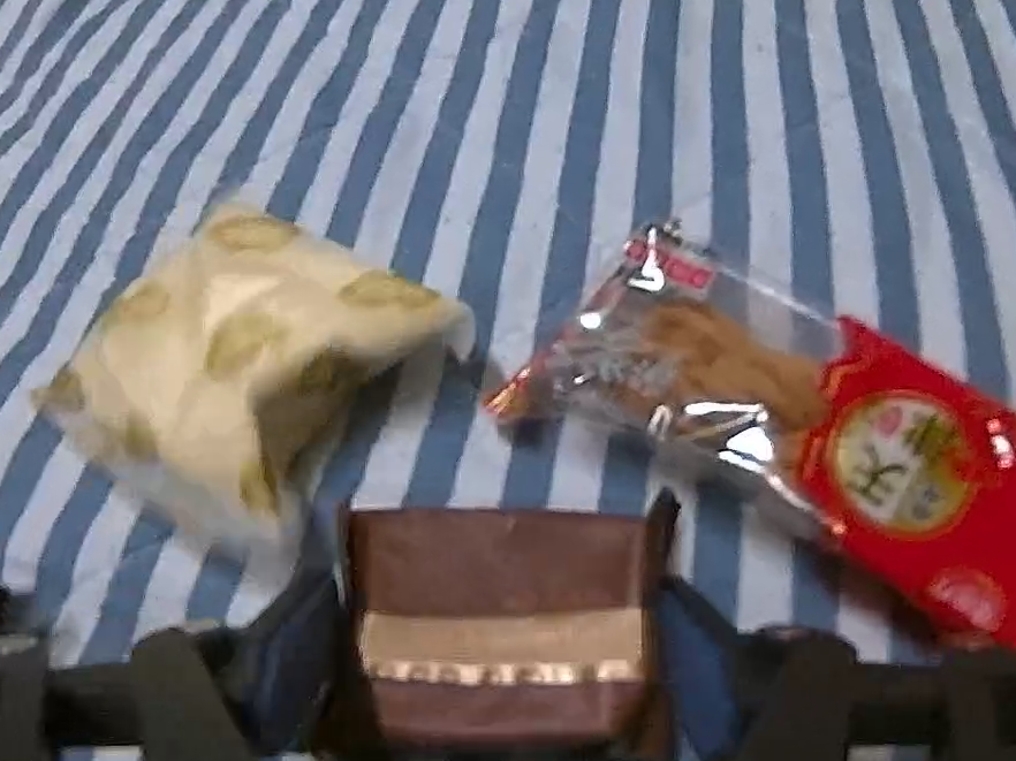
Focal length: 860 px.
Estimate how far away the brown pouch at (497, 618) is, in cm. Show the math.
Real size ≈ 3.9 cm
Edges: (496, 755), (498, 510)
Apparent size = √((498 - 496)² + (755 - 510)²) = 245 px
Depth = focal length · real size / apparent size = 860 · 3.9 / 245 = 13.7 cm
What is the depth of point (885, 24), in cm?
24.8
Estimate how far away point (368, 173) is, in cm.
24.9
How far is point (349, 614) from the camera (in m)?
0.132
